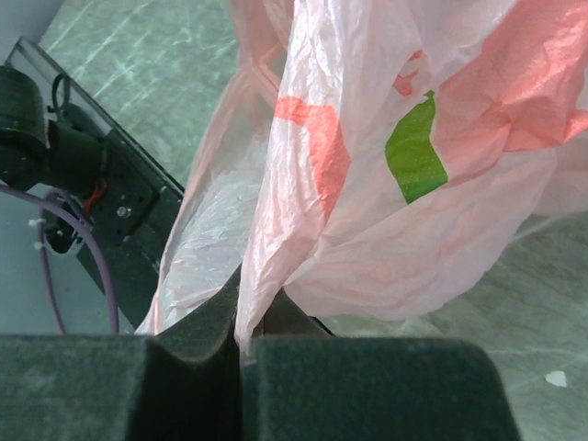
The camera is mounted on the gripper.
depth of the spot at pixel (435, 413)
No need to be exact.
=> 30 mm
Which one is less deep in the scene, the spot at pixel (54, 287) or the spot at pixel (548, 388)?
=> the spot at pixel (548, 388)
Let me know the depth of the spot at pixel (121, 118). No need to be exact.
=> 430 mm
Could you tell me how far apart the spot at pixel (388, 376) and the spot at pixel (121, 118) really are? No need to be exact.
=> 462 mm
Does the spot at pixel (173, 339) sit beyond the 40 mm mark from the camera?
=> yes
Does the spot at pixel (106, 270) lie beyond 600 mm of the camera?
=> no
